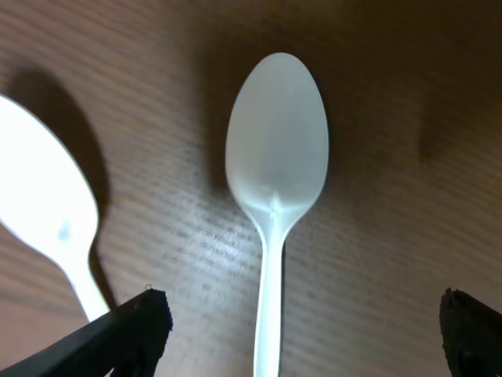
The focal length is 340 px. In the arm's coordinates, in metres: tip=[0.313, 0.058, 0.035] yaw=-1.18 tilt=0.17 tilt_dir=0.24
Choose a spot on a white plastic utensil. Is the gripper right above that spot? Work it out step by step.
White plastic utensil: pixel (29, 182)
Where the gripper would land: (295, 241)
Error right in the picture: about -0.096 m
Error up in the picture: about 0.028 m
Picture right, in the arm's axes = (cos(yaw), sin(yaw)) = (cos(-1.18), sin(-1.18)) = (0.381, -0.925)
Picture up, in the arm's axes = (-sin(yaw), cos(yaw)) = (0.925, 0.381)
Move = error right * picture right + error up * picture up = -0.096 * (0.381, -0.925) + 0.028 * (0.925, 0.381) = (-0.011, 0.099) m
Target = tip + move = (0.313, 0.058) + (-0.011, 0.099) = (0.302, 0.157) m
Distance to move = sqrt((-0.011)^2 + 0.099^2) = 0.100 m
Lined up (within 0.02 m)? 0.100 >= 0.02, so no
